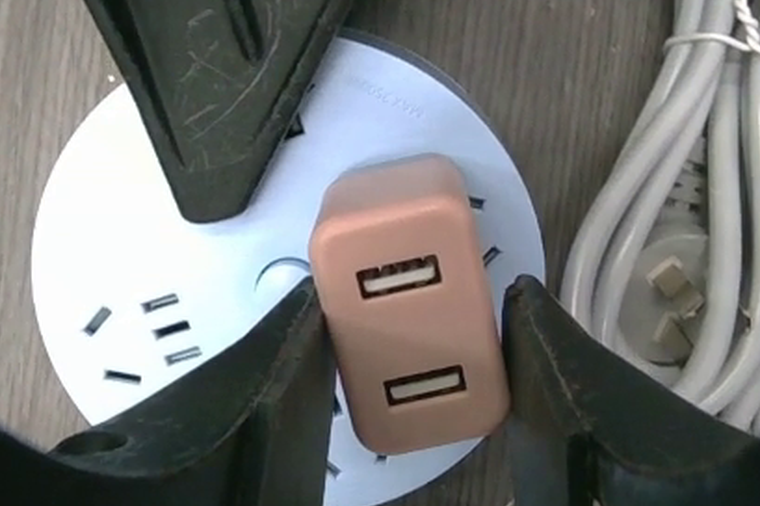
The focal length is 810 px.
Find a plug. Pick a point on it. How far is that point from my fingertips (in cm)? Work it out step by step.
Where the fingertips would meet: at (416, 291), depth ≈ 14.9 cm
Plug: at (394, 240), depth ≈ 12.1 cm
Ahead = object depth - fingertip depth = 12.1 - 14.9 = -2.8 cm
Right of the fingertips ≈ -0.3 cm
Down from the fingertips ≈ -1.1 cm
Total distance = √(ahead² + right² + down²) = √((-2.8)² + (-0.3)² + (-1.1)²) = 3.0 cm
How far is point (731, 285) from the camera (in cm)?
17.7
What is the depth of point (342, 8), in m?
0.143
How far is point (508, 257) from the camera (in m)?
0.169
